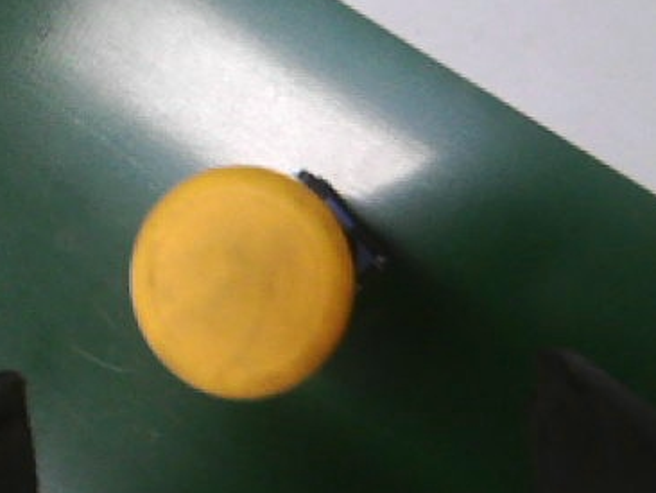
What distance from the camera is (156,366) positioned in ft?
0.73

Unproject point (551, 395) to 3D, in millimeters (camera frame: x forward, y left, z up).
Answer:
(112, -27, -18)

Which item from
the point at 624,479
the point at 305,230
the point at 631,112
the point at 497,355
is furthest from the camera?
the point at 631,112

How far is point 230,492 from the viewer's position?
22.0 cm

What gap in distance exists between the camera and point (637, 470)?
0.298 ft

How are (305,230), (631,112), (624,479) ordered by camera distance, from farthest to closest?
(631,112) → (305,230) → (624,479)

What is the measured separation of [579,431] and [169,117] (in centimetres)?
15.1

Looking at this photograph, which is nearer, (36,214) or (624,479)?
(624,479)

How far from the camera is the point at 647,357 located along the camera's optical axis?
0.21m

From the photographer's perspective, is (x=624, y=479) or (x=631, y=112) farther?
(x=631, y=112)

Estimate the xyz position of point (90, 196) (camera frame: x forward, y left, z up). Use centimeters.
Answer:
(22.9, 6.3, 1.3)

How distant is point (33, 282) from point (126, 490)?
5.9 cm

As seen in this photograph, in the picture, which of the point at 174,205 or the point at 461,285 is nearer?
the point at 174,205

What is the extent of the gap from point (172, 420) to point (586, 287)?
0.10m

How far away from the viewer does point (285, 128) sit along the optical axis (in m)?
0.22

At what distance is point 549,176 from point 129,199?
0.10 m

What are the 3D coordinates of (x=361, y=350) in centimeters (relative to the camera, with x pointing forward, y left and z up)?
(21.7, -0.8, -2.5)

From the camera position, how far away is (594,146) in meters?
0.28

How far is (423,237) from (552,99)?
0.306 ft

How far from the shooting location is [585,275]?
0.21 meters

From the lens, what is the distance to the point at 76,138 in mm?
230

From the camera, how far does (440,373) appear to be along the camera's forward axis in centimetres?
21.5
